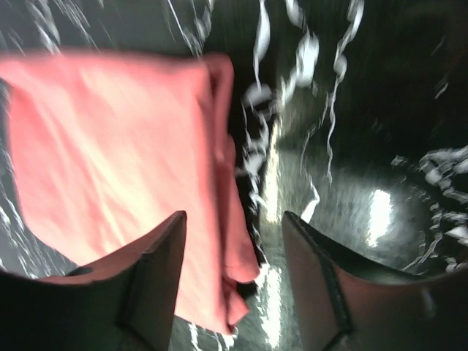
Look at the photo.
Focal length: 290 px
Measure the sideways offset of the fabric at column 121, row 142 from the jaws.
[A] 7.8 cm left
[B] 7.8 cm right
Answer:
[A]
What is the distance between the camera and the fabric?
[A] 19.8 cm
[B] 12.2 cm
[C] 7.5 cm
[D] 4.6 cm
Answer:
[A]
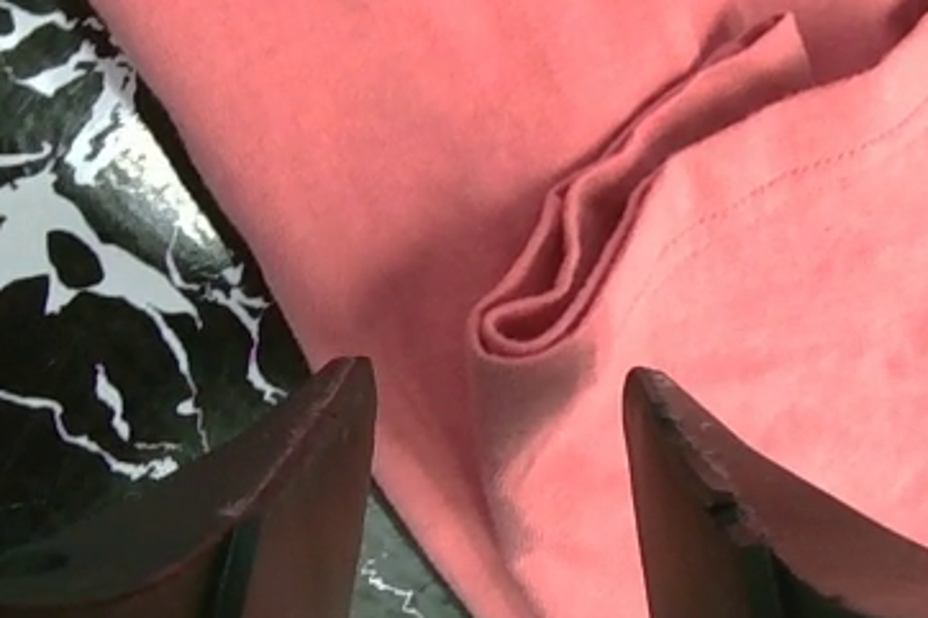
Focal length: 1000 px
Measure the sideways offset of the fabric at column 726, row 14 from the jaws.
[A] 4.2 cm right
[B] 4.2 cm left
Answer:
[A]
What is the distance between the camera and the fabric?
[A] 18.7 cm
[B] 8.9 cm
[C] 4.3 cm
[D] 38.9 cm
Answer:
[A]
